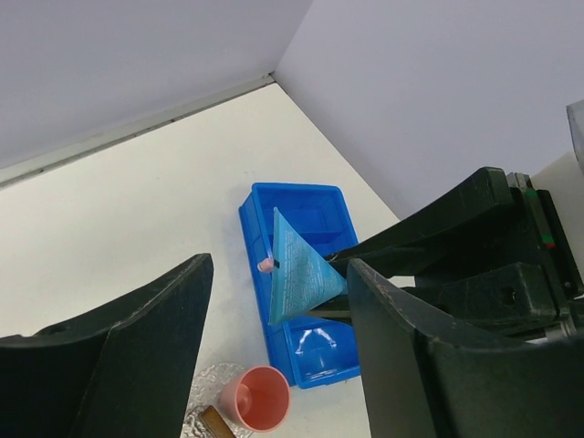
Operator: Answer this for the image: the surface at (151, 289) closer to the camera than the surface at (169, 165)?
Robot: yep
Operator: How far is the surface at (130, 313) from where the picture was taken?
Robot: Estimated at 8.5 centimeters.
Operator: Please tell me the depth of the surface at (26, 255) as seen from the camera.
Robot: The depth is 50.4 centimeters.
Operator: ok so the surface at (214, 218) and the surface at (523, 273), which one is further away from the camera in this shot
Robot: That would be the surface at (214, 218).
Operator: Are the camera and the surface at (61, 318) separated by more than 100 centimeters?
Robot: nope
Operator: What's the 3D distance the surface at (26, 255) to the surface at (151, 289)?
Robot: It's about 52.5 centimeters.
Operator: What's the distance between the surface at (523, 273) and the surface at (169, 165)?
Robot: Roughly 63.6 centimeters in a straight line.
